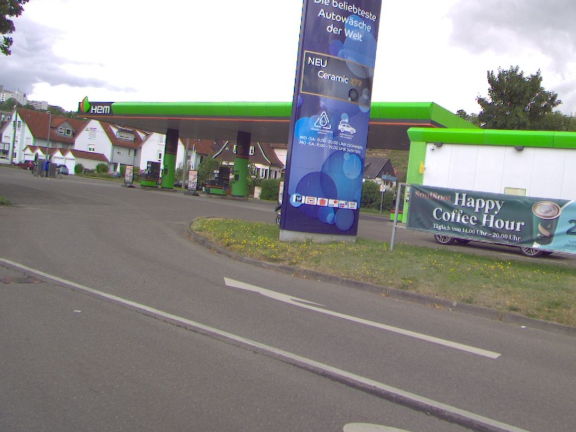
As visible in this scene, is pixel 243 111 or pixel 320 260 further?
pixel 243 111

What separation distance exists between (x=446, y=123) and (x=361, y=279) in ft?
51.9

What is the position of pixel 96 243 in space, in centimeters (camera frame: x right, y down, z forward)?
(-409, 57, 1203)

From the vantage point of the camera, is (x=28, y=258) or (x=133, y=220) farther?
(x=133, y=220)

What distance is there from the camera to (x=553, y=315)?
7.38 meters

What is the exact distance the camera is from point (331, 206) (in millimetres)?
12994

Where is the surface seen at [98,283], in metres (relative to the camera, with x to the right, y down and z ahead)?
(-2.74, 0.96, 8.15)

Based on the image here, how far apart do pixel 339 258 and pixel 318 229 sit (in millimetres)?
1946

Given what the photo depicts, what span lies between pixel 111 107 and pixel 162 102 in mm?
4764

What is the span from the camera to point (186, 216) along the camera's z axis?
63.4 feet

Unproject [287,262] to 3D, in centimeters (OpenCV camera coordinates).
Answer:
(2, 93, 1081)

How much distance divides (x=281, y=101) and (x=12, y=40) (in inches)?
479

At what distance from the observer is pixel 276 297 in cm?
811

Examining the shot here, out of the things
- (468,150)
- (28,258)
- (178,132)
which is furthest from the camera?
(178,132)

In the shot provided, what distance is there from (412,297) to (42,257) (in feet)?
21.5

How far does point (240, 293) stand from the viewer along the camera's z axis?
26.7 ft

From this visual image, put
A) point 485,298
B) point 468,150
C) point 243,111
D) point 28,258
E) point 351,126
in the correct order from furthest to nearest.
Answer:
point 243,111
point 468,150
point 351,126
point 28,258
point 485,298

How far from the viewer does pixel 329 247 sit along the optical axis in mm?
12123

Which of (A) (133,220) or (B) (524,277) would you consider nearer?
(B) (524,277)

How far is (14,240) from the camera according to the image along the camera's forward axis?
455 inches

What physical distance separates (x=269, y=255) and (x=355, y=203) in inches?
124

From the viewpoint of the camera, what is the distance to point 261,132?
34133 mm

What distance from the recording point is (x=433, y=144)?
22.1 m
